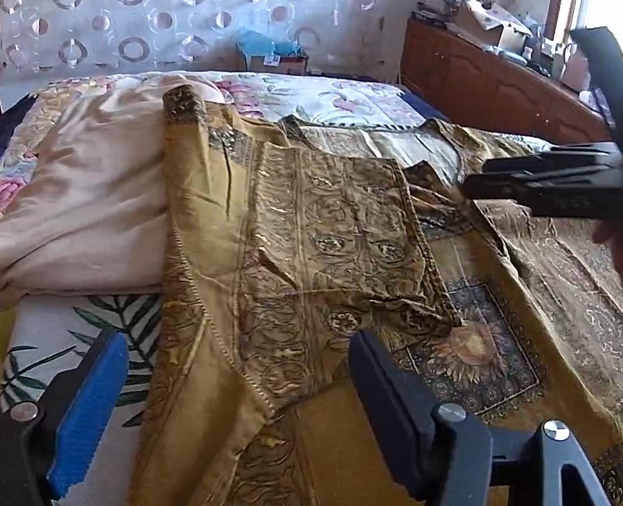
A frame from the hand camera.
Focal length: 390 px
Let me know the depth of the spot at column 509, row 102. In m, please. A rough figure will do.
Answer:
1.5
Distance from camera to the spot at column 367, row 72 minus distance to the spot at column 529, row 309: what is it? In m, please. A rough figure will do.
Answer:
1.8
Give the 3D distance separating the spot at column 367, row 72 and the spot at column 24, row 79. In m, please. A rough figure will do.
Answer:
1.9
